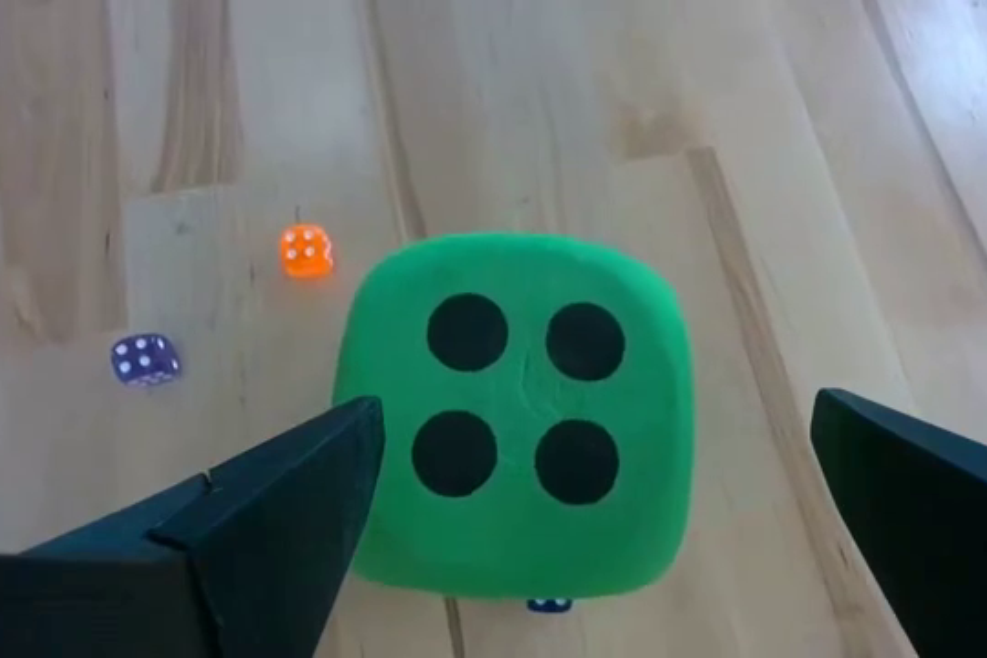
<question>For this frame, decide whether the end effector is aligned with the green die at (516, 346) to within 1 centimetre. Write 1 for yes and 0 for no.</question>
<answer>0</answer>
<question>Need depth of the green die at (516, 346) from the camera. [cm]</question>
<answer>12.8 centimetres</answer>
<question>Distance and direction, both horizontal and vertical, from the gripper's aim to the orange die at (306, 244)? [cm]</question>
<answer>left: 9.4 centimetres, up: 1.1 centimetres</answer>
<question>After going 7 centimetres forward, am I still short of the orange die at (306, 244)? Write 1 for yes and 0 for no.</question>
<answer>1</answer>
